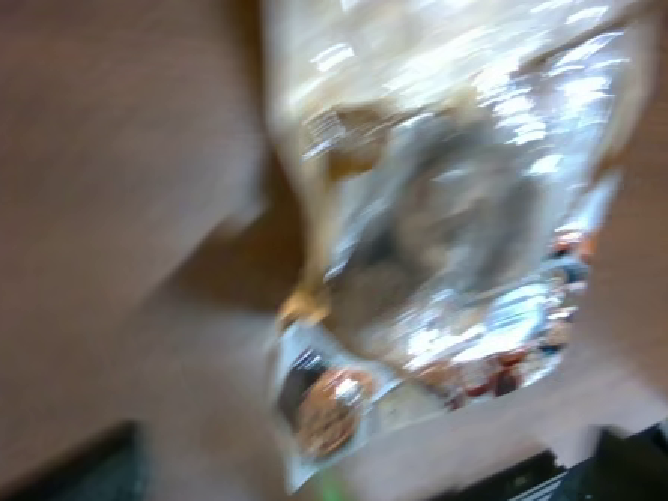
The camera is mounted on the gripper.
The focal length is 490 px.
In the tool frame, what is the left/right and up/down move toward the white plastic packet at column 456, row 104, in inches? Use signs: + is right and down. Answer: 1, -2
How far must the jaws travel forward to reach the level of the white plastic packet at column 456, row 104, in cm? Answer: 8
